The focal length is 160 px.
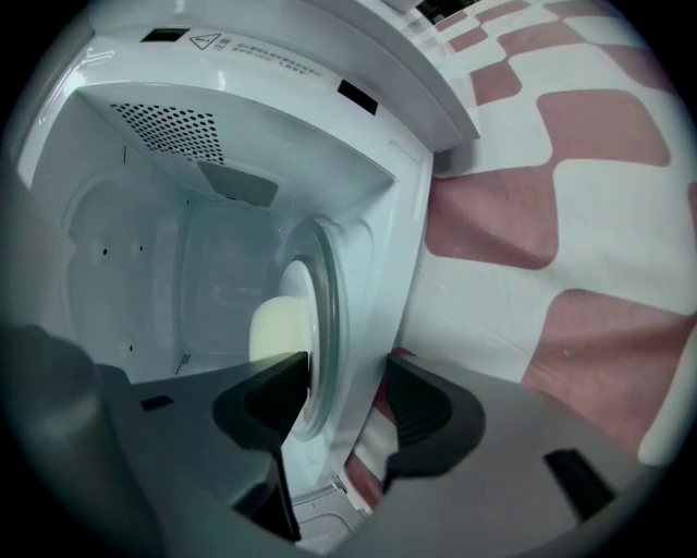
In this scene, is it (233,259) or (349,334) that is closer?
(349,334)

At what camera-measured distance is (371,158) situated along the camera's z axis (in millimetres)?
68

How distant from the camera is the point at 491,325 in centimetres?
7.1

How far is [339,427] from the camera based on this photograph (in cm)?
9.3

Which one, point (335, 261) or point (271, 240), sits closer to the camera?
point (335, 261)

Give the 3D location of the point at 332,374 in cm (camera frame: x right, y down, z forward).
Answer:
(-1.1, 6.5, 9.7)

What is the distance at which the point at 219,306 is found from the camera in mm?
244

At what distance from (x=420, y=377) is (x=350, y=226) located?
100 mm

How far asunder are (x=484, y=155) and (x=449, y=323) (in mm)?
118

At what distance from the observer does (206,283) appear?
226 millimetres

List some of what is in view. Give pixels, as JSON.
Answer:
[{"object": "white plate", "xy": [317, 295]}]

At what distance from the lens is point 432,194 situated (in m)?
0.112

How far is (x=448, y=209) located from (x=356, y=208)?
0.213ft

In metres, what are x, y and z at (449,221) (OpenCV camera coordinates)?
(0.068, -0.037, 0.100)

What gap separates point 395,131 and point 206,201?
10.73 inches

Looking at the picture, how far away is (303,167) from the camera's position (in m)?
0.086

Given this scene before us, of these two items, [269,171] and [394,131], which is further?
[269,171]

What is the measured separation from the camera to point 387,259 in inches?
3.34
